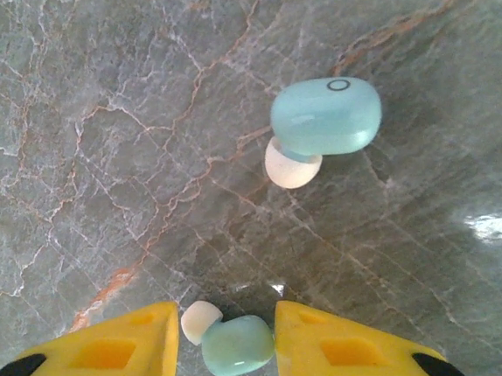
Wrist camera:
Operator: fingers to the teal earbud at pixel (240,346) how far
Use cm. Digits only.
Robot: 0.9
